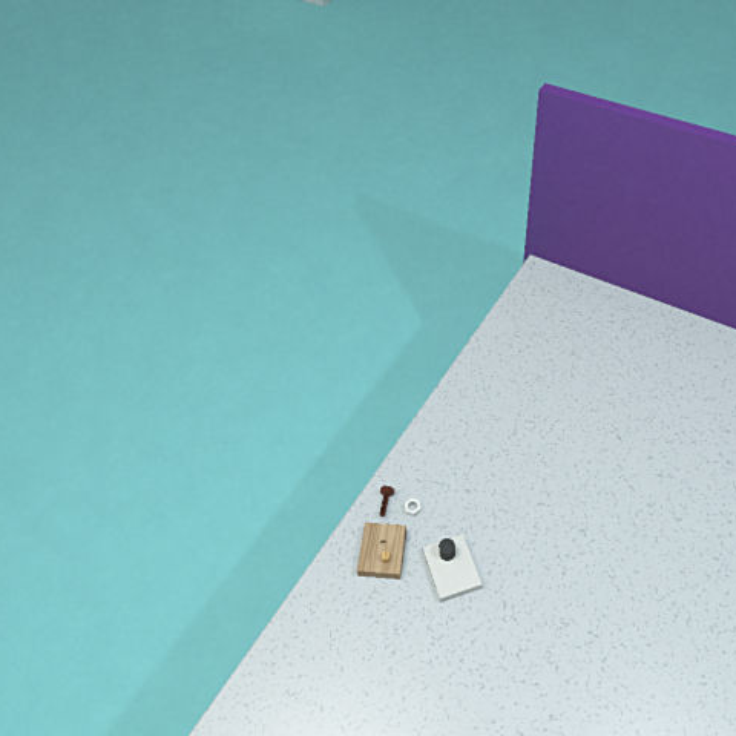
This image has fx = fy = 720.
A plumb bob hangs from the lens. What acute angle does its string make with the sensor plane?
52°.
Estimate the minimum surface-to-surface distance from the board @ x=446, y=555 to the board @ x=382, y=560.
2.3 centimetres.
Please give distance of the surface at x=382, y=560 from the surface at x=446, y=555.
7.8 centimetres.
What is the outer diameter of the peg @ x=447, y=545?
2.0 centimetres.
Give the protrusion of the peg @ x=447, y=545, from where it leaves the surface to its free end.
2.3 centimetres.
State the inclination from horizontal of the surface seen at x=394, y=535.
1°.
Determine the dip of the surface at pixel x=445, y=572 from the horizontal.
0°.
